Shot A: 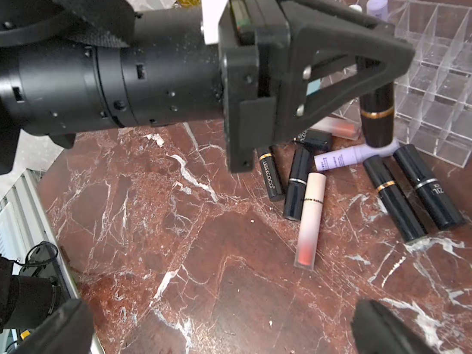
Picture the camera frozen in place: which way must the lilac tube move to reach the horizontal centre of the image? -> left
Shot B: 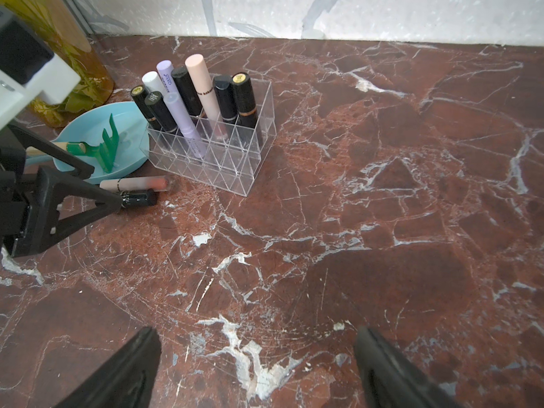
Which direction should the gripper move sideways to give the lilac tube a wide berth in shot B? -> right
